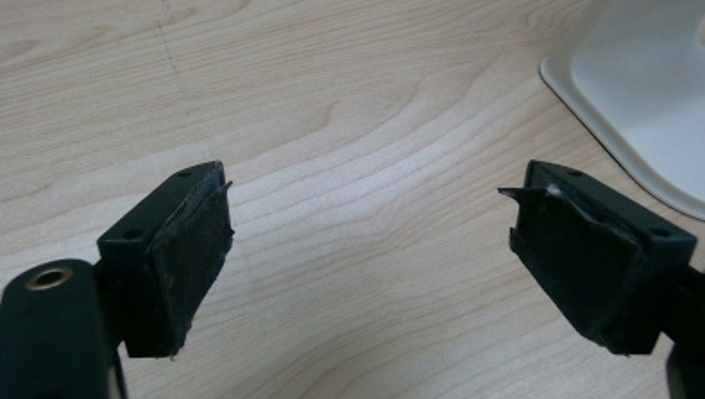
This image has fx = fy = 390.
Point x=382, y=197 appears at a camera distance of 18.0 centimeters.
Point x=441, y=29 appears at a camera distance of 23.9 centimeters.
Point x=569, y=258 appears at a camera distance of 8.5 centimeters.
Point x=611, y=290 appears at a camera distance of 7.4 centimeters.
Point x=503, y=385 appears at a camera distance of 14.8 centimeters.
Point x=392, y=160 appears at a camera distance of 19.0 centimeters.
